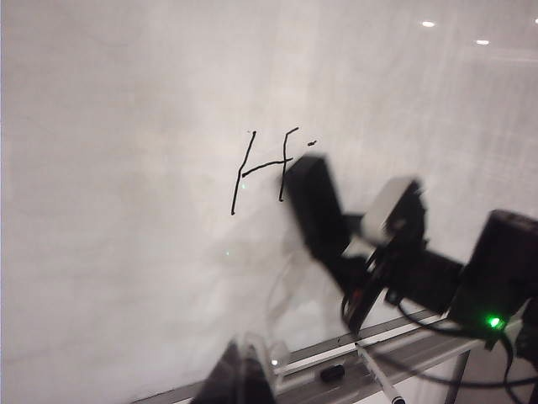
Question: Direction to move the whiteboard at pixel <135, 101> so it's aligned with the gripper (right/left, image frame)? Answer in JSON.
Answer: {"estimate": "right"}

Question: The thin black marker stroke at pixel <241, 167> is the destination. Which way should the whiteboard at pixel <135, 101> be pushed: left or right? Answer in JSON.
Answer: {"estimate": "right"}

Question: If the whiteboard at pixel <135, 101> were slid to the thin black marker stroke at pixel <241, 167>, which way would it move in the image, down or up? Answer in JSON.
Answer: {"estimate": "down"}

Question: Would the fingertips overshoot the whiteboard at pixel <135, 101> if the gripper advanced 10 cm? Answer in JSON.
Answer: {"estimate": false}

